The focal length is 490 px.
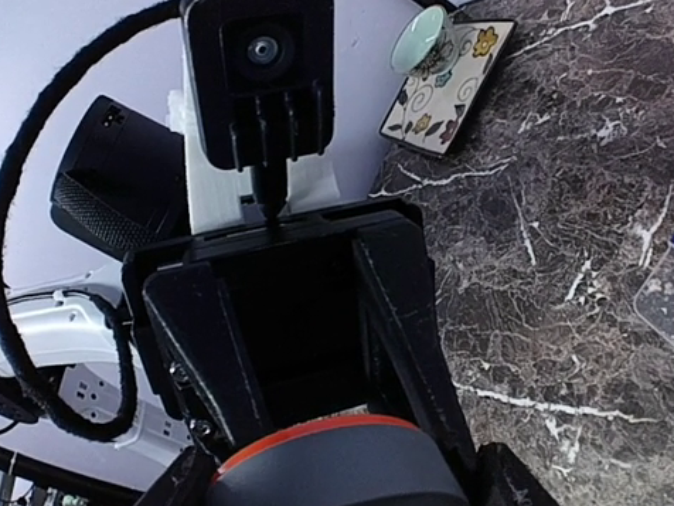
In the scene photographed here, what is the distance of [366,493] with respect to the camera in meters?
0.07

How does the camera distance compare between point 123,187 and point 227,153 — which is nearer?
point 227,153

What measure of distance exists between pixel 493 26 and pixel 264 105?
0.58 meters

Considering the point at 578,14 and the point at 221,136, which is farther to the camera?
the point at 578,14

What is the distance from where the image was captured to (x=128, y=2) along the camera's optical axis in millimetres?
602

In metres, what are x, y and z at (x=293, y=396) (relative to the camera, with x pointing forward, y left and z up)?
(0.159, 0.015, -0.048)

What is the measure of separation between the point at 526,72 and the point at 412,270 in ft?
1.61

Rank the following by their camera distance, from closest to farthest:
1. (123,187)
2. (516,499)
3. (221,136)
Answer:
(516,499), (221,136), (123,187)

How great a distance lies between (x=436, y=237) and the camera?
1.832ft

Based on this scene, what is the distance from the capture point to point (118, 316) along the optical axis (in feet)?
0.89

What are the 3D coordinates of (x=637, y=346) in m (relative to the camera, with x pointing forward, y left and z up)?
(0.299, -0.215, -0.070)

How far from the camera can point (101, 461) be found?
70.8 centimetres

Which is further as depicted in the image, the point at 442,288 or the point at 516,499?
the point at 442,288

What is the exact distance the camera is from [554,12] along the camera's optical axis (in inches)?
19.81

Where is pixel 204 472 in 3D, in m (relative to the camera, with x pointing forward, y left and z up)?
(0.082, 0.025, -0.041)

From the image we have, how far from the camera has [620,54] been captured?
0.40 meters

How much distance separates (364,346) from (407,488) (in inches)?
3.29

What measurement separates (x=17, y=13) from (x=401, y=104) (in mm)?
611

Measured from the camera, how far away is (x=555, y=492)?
0.31 meters

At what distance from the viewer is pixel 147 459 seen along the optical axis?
739mm

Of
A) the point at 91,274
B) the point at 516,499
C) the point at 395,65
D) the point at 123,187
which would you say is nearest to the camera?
the point at 516,499

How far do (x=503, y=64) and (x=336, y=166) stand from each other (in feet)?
1.02
